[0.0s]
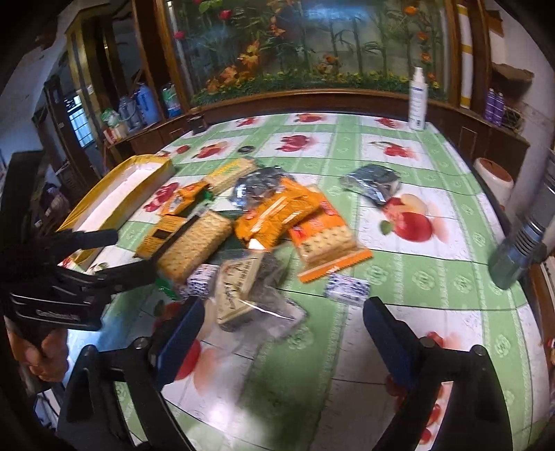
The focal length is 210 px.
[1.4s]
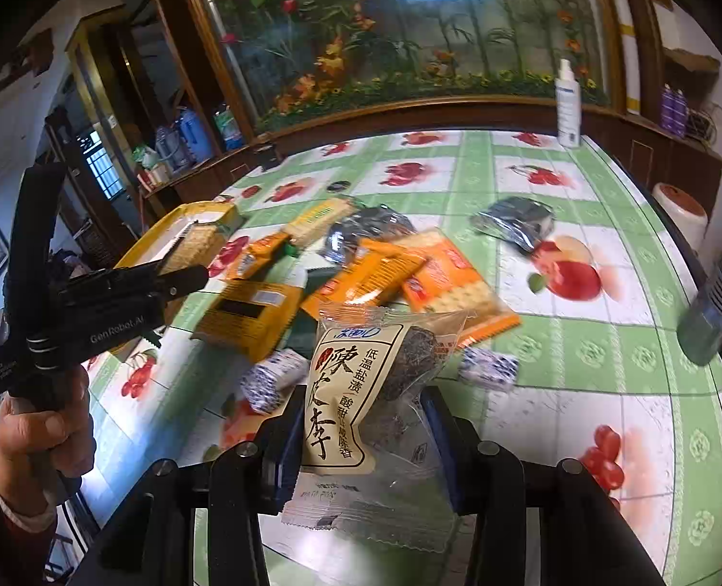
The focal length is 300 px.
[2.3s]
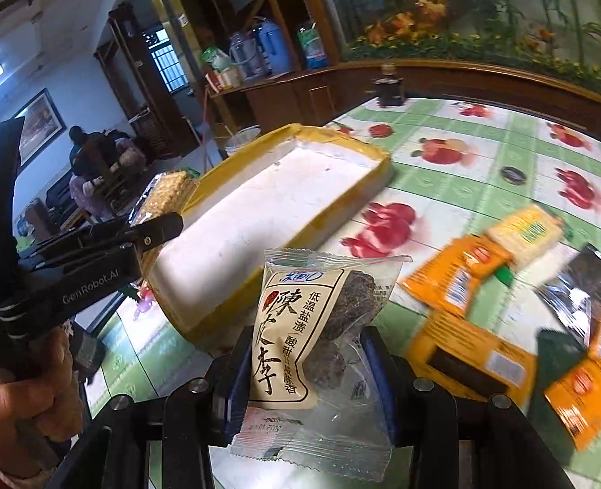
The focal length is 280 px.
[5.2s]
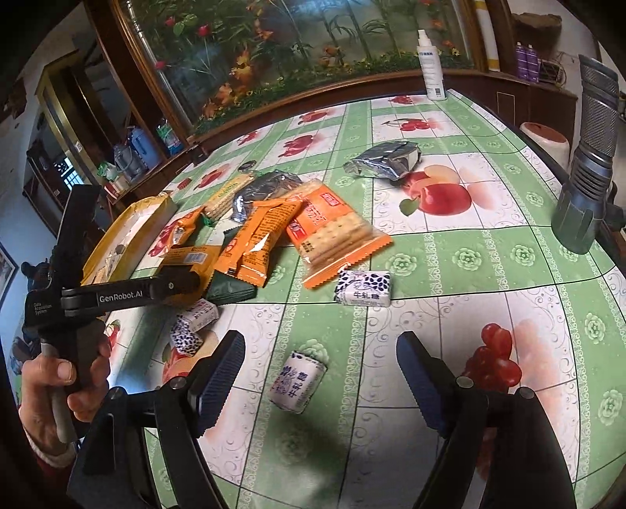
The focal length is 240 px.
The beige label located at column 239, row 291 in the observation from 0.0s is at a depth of 14.6 cm.
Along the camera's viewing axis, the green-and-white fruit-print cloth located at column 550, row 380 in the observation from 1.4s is 14.9 cm out.
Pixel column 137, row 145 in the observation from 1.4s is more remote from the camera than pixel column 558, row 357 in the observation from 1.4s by 132.0 cm.
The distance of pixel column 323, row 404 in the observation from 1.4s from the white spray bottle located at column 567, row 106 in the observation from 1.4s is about 58.1 cm.
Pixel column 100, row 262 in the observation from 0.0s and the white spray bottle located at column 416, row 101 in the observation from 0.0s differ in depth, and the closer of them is pixel column 100, row 262 in the observation from 0.0s.
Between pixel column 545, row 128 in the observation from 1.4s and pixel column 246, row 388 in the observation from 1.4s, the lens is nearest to pixel column 246, row 388 in the observation from 1.4s.
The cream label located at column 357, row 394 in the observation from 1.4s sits 9.8 cm from the camera.
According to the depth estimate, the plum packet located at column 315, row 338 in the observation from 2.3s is 10.0 cm from the camera.
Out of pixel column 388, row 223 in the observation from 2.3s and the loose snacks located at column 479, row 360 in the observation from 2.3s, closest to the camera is the loose snacks located at column 479, row 360 in the observation from 2.3s.
